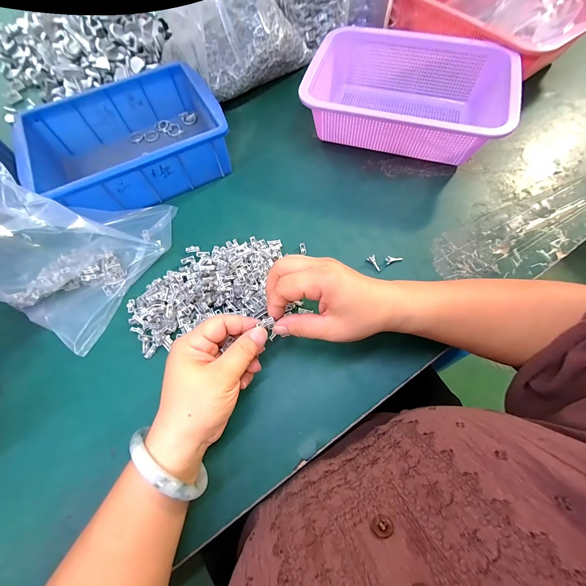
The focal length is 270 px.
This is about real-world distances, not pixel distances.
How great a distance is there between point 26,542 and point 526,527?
37.8 centimetres

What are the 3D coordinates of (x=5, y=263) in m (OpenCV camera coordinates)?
(-0.326, -0.033, 0.305)

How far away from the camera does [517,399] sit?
26.2 cm

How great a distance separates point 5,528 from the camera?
237mm

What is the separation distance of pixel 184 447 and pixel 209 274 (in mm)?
176

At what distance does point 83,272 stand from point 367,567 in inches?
15.17

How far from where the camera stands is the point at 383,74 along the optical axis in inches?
16.93

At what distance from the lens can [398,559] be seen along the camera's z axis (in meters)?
0.158

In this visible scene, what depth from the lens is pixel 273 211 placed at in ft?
1.182

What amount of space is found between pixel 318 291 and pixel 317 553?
0.173 metres

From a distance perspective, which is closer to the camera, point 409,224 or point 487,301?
point 487,301

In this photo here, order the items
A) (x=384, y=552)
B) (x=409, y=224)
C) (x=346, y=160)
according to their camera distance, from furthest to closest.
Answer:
(x=346, y=160)
(x=409, y=224)
(x=384, y=552)

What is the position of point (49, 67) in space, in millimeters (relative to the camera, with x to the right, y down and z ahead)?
(-417, -387, 463)

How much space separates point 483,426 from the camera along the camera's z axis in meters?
0.204

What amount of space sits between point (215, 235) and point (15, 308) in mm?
244

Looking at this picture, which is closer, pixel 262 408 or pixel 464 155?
pixel 262 408

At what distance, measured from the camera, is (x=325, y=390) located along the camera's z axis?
10.66 inches

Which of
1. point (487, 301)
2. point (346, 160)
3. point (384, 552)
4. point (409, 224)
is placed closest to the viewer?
point (384, 552)

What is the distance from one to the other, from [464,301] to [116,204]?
1.349 feet

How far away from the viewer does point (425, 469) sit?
0.192 metres

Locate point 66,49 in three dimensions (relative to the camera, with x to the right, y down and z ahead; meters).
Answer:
(-0.384, -0.413, 0.458)

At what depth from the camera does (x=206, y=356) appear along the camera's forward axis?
0.218 meters
